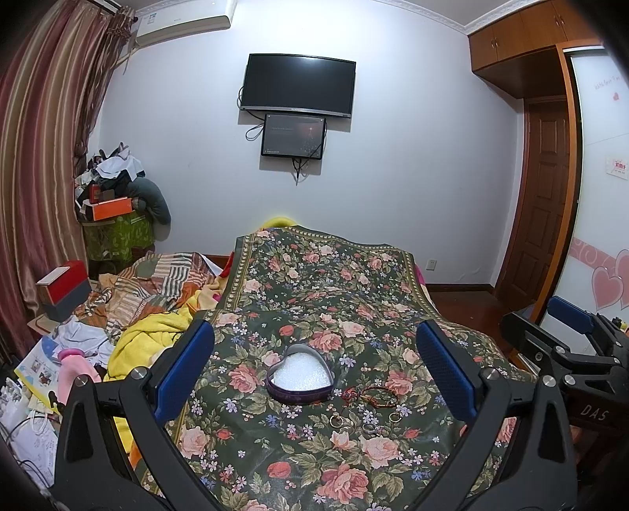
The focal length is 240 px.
### If I drew a straight line from the heart-shaped tin box near (300, 374) to pixel (130, 340), how long would it be?
[1] 9.5 inches [2] 5.9 inches [3] 15.4 inches [4] 24.8 inches
[3] 15.4 inches

### Quick one: the floral cloth near (314, 283) nearer the lens than the yellow blanket near (145, 342)?
[1] No [2] Yes
[1] No

### Distance, pixel (245, 307) to pixel (457, 285)?
[1] 28.4 inches [2] 48.2 inches [3] 139.4 inches [4] 82.0 inches
[4] 82.0 inches

### From the camera's viewpoint, is the heart-shaped tin box near (300, 374) closer in than pixel (283, 201)?
[1] Yes [2] No
[1] Yes

### Which object, pixel (457, 285) or the striped quilt near (157, 283), has more distance to the camera?
[1] the striped quilt near (157, 283) [2] pixel (457, 285)
[2] pixel (457, 285)

### Which is the closer of the two, pixel (460, 196) or pixel (245, 307)?
[1] pixel (460, 196) [2] pixel (245, 307)
[2] pixel (245, 307)

